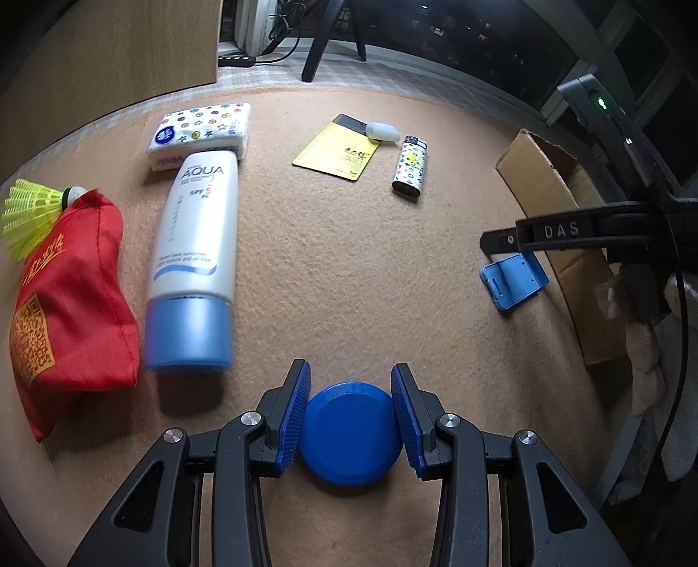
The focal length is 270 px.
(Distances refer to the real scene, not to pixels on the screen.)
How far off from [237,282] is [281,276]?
2.8 cm

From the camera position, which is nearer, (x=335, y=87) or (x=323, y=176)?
(x=323, y=176)

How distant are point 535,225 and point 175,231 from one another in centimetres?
24.6

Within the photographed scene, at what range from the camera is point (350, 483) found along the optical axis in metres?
0.104

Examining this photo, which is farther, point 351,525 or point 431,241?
point 431,241

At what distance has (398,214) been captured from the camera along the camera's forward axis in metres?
0.208

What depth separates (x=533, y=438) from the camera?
0.062 m

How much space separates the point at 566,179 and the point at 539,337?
0.345m

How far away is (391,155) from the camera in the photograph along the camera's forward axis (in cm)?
23.9

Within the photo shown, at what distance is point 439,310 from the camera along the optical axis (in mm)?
181

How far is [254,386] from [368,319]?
0.259 ft

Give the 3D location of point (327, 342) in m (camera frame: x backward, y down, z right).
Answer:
(-0.154, 0.026, -0.014)

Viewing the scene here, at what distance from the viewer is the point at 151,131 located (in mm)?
186

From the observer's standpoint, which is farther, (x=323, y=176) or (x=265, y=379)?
(x=323, y=176)

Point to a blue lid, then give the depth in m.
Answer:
(351,432), 0.111 m

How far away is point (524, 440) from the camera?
0.207 ft

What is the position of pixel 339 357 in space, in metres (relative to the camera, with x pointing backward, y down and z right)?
(-0.152, 0.035, -0.007)

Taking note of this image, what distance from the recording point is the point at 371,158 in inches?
9.03
